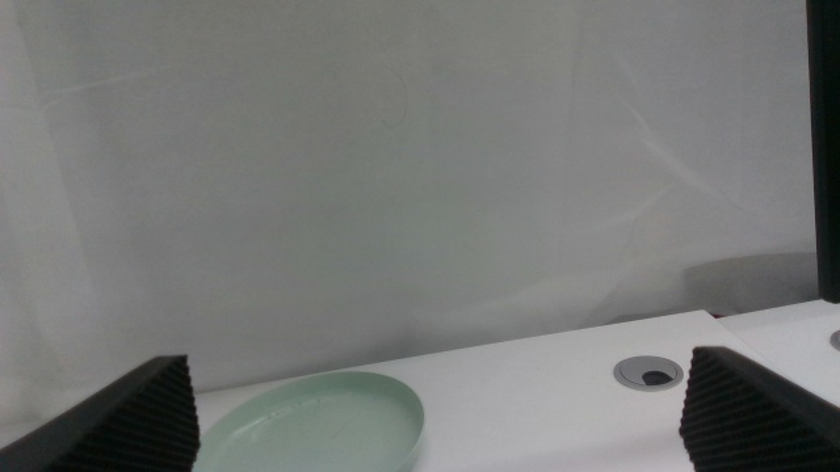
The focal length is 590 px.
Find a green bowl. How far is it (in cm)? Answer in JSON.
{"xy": [336, 421], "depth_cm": 50.6}
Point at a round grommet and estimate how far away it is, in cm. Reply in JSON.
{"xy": [646, 373], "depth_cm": 51.0}
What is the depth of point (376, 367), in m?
0.598
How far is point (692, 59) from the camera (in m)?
0.595
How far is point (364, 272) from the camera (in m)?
0.606
